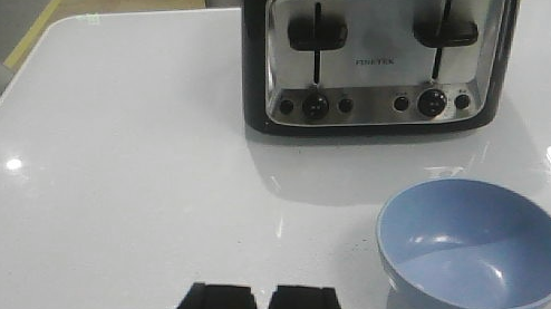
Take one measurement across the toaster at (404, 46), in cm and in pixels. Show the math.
Actual span ≈ 25.1 cm
Edge pixels: (242, 46), (510, 46)
Apparent span = 510 - 242 = 268 px
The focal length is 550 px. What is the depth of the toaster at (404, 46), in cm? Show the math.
Depth = focal length · actual span / apparent span = 550 · 25.1 / 268 = 51.5 cm
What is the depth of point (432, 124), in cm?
56.2
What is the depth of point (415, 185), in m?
0.444
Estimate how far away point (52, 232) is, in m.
0.509
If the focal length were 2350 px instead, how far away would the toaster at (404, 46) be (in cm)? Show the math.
Depth = focal length · actual span / apparent span = 2350 · 25.1 / 268 = 220.1 cm
